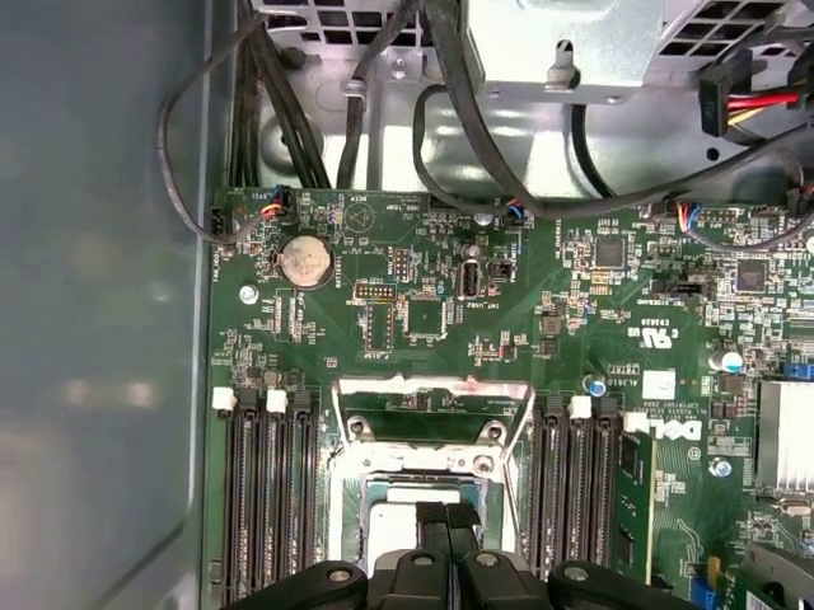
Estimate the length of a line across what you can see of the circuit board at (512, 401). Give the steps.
Physical size ≈ 21.7 cm
Edges: (212, 397), (757, 405)
Apparent size = √((757 - 212)² + (405 - 397)²) = 545 px
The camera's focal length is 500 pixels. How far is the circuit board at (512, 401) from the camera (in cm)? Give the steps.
Depth = focal length · physical size / apparent size = 500 · 21.7 / 545 = 19.9 cm
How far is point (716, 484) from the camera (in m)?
0.20
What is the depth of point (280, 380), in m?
0.21
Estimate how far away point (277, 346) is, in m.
0.21
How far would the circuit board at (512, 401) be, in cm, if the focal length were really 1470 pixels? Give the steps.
Depth = focal length · physical size / apparent size = 1470 · 21.7 / 545 = 58.5 cm
